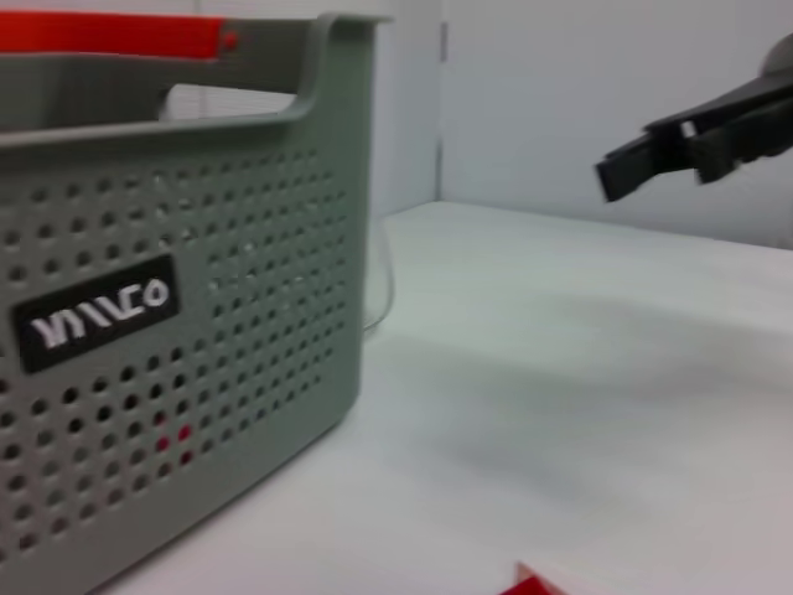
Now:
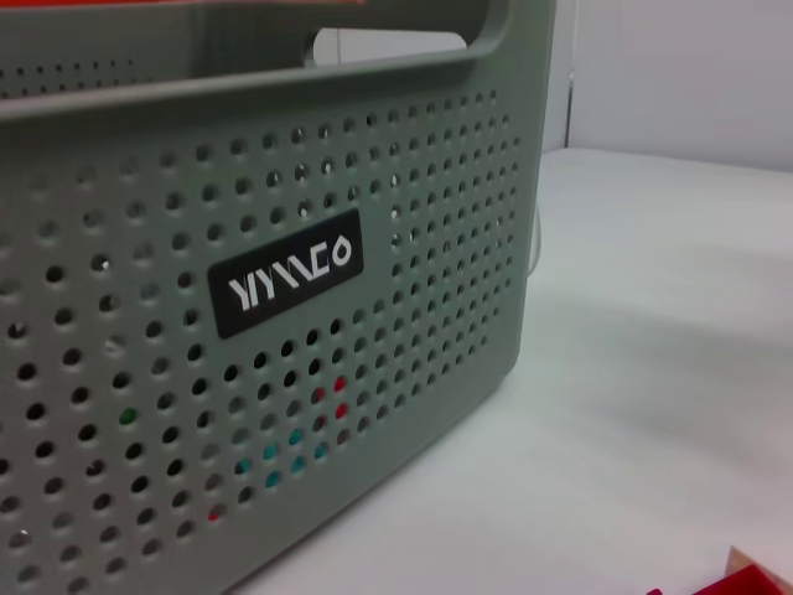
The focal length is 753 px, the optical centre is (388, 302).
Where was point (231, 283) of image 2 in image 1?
[35, 321]
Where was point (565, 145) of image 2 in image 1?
[437, 198]
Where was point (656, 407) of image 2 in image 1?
[480, 436]
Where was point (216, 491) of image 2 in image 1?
[26, 521]
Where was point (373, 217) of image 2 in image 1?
[189, 262]
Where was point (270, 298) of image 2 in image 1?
[78, 336]
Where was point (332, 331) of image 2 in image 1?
[149, 368]
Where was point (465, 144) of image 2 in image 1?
[285, 197]
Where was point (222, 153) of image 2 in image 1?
[23, 201]
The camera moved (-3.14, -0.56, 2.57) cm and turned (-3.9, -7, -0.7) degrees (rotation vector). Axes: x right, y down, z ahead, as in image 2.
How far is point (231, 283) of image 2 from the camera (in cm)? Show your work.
Same point in image 1: (35, 321)
Lens distortion: small
Corrected for the turn = (35, 321) rotated by (3.9, 7, 0.7) degrees = (142, 266)
Disparity in x = 142 - 231 = -89 px
Pixels from centre = 142 - 388 = -246 px
Depth = (focal length * move right - pixels from centre * move ahead) / disparity = (753 * (-3.14) - (-246) * 2.57) / (-89) = (-2364.42 - (-632.22)) / (-89) = -1732.2 / (-89) = 19.5 cm
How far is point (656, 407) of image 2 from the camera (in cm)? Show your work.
Same point in image 1: (480, 436)
Lens distortion: small
Corrected for the turn = (480, 436) rotated by (3.9, 7, 0.7) degrees = (573, 388)
Disparity in x = 573 - 656 = -83 px
Pixels from centre = 573 - 388 = 185 px
Depth = (focal length * move right - pixels from centre * move ahead) / disparity = (753 * (-3.14) - 185 * 2.57) / (-83) = (-2364.42 - 475.45) / (-83) = -2839.87 / (-83) = 34.2 cm
